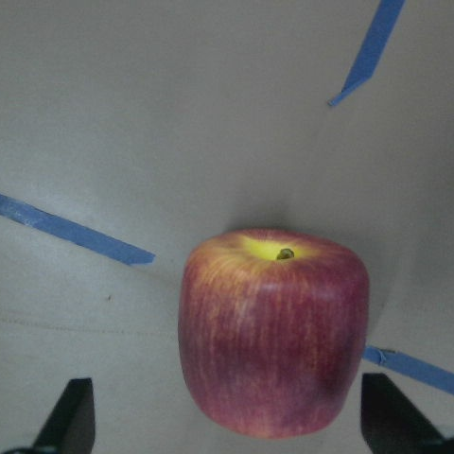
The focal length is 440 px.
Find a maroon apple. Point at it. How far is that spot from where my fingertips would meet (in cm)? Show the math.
Where the fingertips would meet: at (224, 385), depth ≈ 16.0 cm
Maroon apple: at (275, 300), depth ≈ 14.1 cm
Forward = object depth - fingertip depth = 14.1 - 16.0 = -1.9 cm
Right of the fingertips ≈ 1.5 cm
Down from the fingertips ≈ -3.4 cm
Total distance = √(forward² + right² + down²) = √((-1.9)² + 1.5² + (-3.4)²) = 4.2 cm
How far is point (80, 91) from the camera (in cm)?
20.7
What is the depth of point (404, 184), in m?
0.201
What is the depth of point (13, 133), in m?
0.212
